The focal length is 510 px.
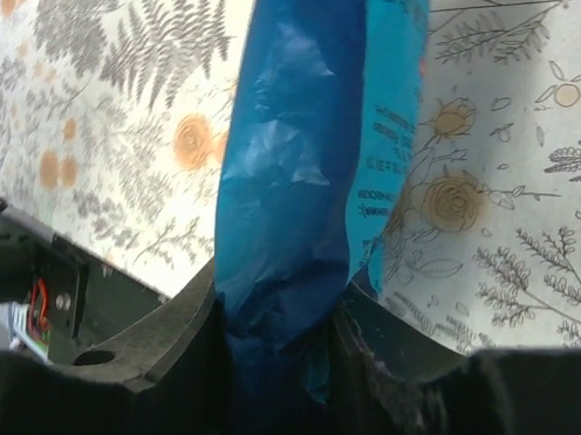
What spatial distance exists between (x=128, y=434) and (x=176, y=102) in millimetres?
331

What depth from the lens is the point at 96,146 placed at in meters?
0.43

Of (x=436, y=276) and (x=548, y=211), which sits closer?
(x=548, y=211)

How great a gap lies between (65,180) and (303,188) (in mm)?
427

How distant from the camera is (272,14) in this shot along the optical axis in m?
0.10

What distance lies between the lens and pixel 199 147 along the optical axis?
0.34 m

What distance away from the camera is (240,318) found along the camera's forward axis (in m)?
0.10

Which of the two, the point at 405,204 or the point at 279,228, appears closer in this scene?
the point at 279,228

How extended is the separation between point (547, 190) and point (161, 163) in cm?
26.0

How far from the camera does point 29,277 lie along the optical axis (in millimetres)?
474

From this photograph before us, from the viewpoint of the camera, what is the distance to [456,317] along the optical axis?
236 mm

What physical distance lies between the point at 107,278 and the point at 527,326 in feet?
1.07

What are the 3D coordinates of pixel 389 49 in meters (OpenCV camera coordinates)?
(0.020, -0.035, 0.105)

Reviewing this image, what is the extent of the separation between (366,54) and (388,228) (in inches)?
6.56

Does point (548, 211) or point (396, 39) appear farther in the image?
point (548, 211)

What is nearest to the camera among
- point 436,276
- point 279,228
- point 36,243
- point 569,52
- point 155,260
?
point 279,228

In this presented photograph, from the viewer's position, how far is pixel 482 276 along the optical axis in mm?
228

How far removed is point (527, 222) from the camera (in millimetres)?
215

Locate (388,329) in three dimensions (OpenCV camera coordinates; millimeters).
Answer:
(17, 19, 89)

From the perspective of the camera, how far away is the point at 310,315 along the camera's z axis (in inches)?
3.74

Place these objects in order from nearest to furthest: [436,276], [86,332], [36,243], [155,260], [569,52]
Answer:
[569,52], [436,276], [155,260], [86,332], [36,243]

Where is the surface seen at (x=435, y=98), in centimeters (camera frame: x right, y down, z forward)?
(6.8, -5.6, 23.9)
